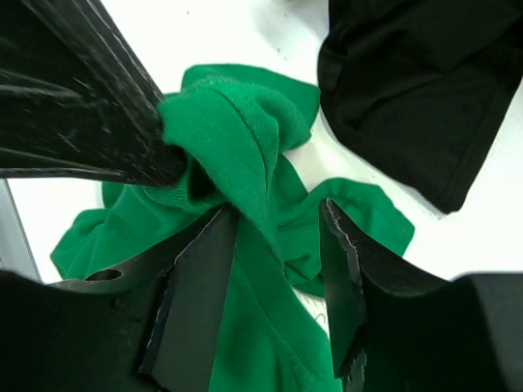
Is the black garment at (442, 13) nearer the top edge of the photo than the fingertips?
yes
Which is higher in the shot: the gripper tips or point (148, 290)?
the gripper tips
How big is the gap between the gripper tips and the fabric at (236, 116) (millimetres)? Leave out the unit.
51
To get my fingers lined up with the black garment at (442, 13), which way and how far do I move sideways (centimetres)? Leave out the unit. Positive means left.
-14.9
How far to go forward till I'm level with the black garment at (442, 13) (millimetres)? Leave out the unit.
265
